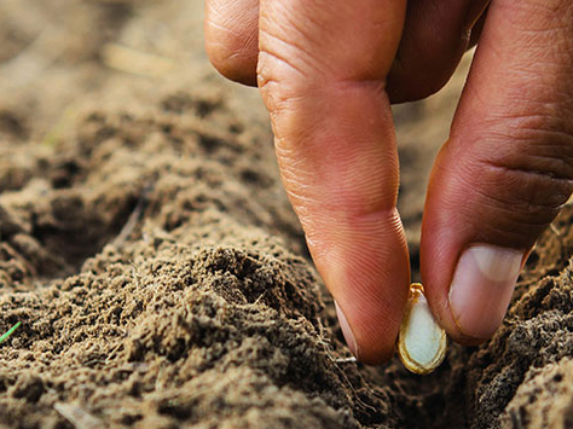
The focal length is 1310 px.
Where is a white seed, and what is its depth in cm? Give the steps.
Location: (420, 335)
Edges: (415, 283), (424, 374)
Size in the image = √((424 − 415)² + (374 − 283)²) = 91 px
Actual size ≈ 1.5 cm
Depth = focal length × actual size / size in the image = 1310 × 1.5 / 91 = 21.6 cm
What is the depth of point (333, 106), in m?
0.200
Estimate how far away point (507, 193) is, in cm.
19.8
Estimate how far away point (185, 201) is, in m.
0.241
